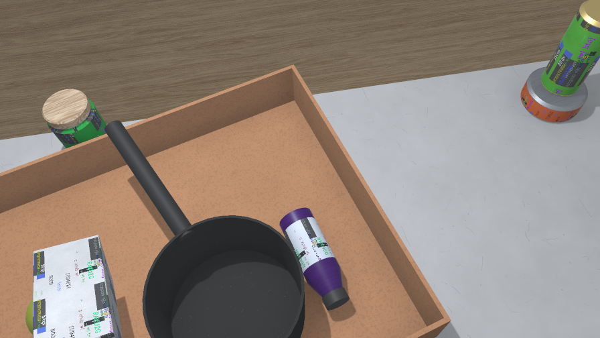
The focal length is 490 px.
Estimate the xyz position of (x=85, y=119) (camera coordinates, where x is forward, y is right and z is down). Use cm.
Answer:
(63.5, -28.0, -6.5)

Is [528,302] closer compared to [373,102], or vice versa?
[528,302]

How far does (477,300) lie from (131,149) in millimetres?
455

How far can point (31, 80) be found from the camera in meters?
2.093

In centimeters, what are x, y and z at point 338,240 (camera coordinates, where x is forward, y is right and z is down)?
(63.3, 5.0, 9.3)

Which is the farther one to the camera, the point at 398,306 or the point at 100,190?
the point at 100,190

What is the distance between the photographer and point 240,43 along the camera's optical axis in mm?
2156

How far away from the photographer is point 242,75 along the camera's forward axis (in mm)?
2057

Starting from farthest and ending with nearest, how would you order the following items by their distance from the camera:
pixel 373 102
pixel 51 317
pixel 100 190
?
pixel 373 102, pixel 100 190, pixel 51 317

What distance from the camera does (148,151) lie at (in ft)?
2.316

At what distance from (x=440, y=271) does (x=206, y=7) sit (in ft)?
6.546

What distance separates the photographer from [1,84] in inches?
82.29

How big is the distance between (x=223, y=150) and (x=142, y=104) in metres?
1.408

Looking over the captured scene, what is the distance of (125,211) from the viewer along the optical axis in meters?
0.669

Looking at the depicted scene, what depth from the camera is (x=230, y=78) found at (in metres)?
2.050

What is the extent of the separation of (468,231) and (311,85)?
145.2 centimetres

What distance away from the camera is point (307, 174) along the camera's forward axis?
68.7 cm
